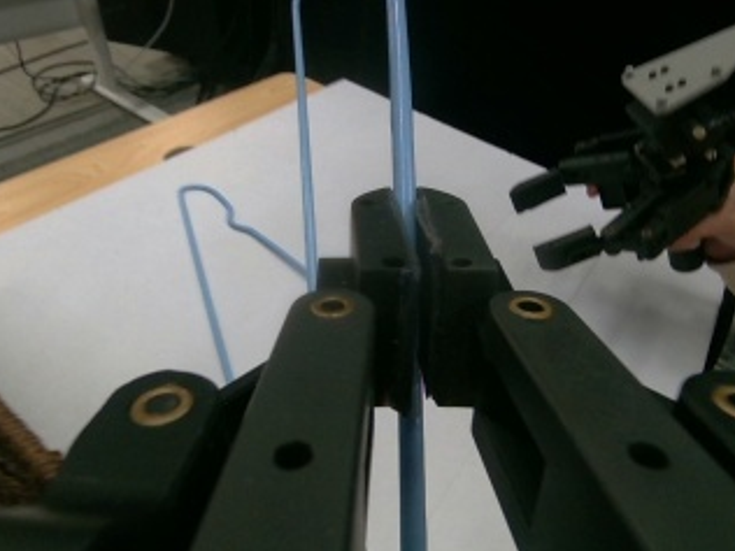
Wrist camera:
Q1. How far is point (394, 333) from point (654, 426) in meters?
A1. Approx. 0.044 meters.

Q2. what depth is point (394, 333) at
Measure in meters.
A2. Approx. 0.090 meters.

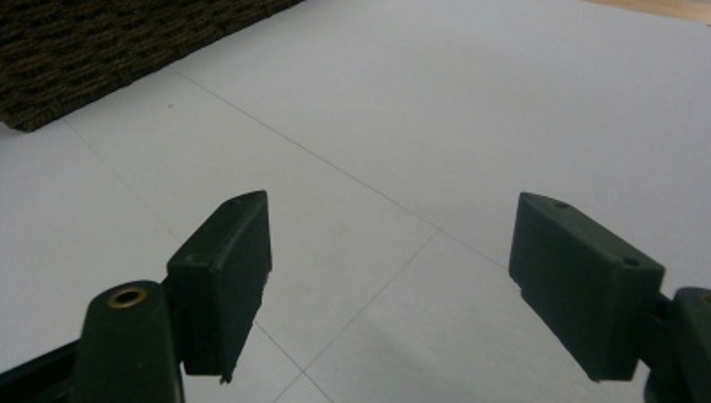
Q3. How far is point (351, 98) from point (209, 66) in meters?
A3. Approx. 0.138 meters.

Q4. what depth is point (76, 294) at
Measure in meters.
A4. Approx. 0.184 meters.

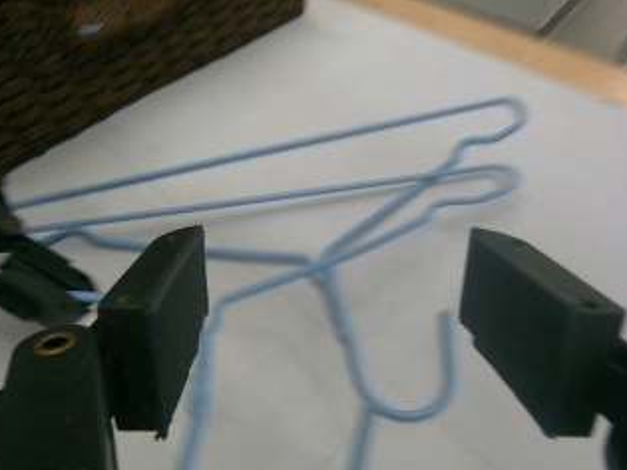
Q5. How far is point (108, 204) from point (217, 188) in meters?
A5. Approx. 0.072 meters.

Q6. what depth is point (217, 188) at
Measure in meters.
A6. Approx. 0.286 meters.

